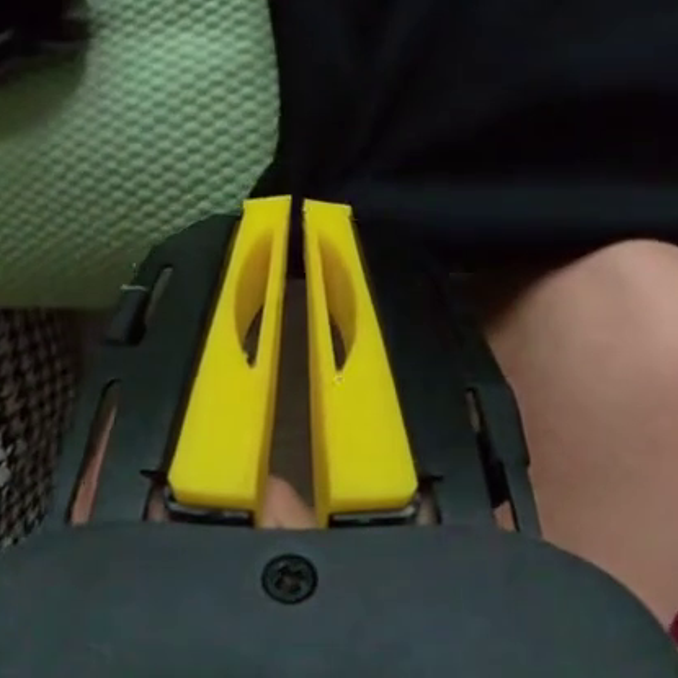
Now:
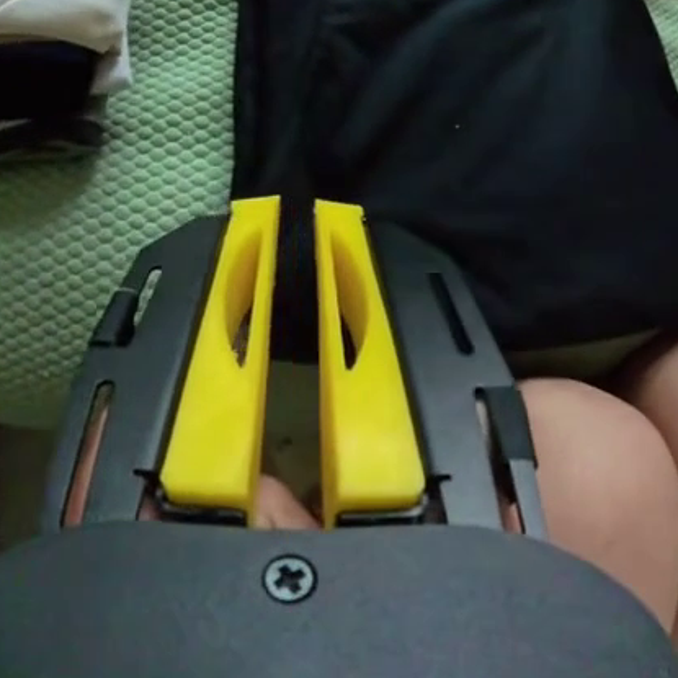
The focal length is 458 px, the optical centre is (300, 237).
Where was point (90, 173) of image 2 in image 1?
[84, 66]
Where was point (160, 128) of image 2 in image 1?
[142, 10]
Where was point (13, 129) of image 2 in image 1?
[6, 41]
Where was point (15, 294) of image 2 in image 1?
[42, 192]
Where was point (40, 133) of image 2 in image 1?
[30, 38]
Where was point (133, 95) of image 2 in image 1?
out of view
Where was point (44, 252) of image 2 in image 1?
[55, 147]
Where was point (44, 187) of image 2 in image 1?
[45, 86]
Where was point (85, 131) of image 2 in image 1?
[71, 28]
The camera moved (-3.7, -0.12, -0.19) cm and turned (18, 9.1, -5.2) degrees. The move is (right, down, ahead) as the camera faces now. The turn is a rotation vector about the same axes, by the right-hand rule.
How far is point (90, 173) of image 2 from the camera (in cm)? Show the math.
In image 1: (84, 66)
Lens distortion: too large to triangulate
Depth by eye ~ 22.0 cm
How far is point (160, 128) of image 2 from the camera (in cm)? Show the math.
In image 1: (142, 10)
Lens distortion: too large to triangulate
Depth by eye ~ 23.2 cm
